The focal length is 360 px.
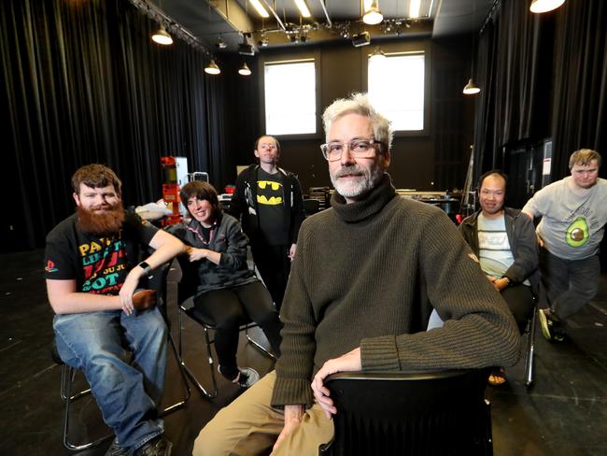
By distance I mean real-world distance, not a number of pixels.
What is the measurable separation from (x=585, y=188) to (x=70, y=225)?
3.39m

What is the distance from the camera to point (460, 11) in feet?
26.1

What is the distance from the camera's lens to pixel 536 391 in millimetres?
2162

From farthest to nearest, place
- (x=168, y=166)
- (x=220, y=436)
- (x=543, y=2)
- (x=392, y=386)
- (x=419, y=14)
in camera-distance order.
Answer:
(x=419, y=14), (x=168, y=166), (x=543, y=2), (x=220, y=436), (x=392, y=386)

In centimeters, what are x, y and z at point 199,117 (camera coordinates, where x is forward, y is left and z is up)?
(964, 282, 300)

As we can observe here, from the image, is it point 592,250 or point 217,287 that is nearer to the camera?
point 217,287

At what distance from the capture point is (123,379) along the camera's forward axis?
5.18ft

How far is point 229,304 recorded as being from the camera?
83.1 inches

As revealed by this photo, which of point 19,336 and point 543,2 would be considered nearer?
point 19,336

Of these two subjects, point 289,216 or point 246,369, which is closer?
point 246,369

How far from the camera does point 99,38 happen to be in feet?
21.2

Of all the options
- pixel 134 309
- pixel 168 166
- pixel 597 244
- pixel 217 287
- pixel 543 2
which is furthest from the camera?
pixel 168 166

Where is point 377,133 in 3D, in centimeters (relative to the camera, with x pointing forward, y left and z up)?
(115, -24, 31)

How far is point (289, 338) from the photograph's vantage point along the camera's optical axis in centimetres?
119

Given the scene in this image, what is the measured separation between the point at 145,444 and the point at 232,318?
0.70 meters

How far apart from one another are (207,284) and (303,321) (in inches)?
47.8

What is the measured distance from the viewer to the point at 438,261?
3.22 ft

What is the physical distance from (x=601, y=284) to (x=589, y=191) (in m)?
2.15

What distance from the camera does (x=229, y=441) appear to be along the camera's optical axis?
1.11m

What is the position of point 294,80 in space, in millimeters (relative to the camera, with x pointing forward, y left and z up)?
(10422, 260, 4306)

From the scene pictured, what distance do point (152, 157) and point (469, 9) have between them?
7700mm

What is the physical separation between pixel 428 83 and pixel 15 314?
1007cm

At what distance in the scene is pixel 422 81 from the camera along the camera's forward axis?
9.82m
